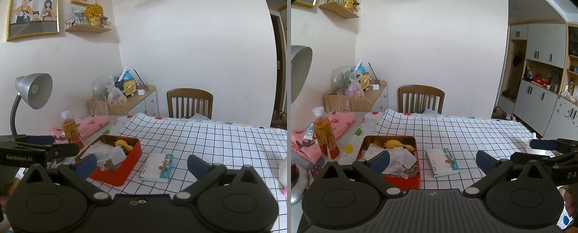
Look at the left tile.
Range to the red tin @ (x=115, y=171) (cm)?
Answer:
35.8
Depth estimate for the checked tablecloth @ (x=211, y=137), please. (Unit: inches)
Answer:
21.2
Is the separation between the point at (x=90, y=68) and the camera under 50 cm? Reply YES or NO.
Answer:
NO
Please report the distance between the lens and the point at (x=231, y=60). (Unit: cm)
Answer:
100.4
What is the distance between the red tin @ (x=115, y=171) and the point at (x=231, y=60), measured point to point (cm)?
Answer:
126.3
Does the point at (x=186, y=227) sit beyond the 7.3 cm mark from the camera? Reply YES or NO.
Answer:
NO
